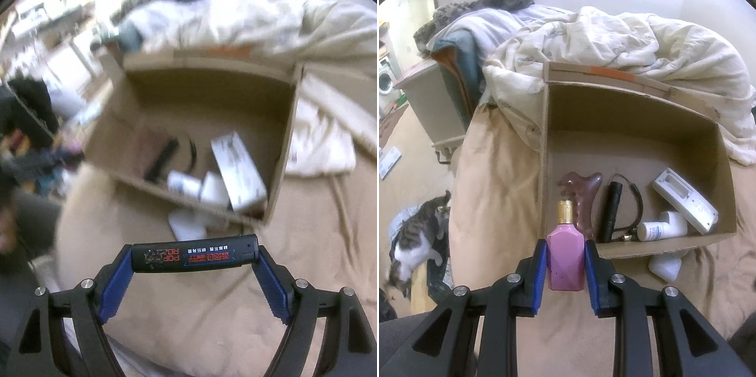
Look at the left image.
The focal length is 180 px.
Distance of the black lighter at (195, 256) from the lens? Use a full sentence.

The distance from the camera to the black lighter at (195, 256) is 10.2 centimetres.

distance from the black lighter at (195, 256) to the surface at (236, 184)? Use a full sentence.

Measured in 3D, the distance from the black lighter at (195, 256) to the surface at (236, 184) is 14.2 centimetres.

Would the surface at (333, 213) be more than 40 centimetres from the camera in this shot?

No.

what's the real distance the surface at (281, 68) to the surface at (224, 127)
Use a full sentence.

The segment joining the surface at (281, 68) and the surface at (224, 127) has a length of 20.0 centimetres.

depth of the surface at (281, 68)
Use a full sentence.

The depth of the surface at (281, 68) is 27.4 centimetres.

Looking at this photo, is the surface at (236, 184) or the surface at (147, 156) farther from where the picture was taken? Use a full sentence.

In this photo, of the surface at (236, 184) and the surface at (147, 156), the more distant one is the surface at (147, 156).

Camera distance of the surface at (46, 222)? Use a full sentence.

The distance from the camera to the surface at (46, 222) is 33.2 centimetres.

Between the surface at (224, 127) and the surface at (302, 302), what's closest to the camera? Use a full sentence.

Comparing the surface at (224, 127) with the surface at (302, 302), the nearer to the camera is the surface at (302, 302).

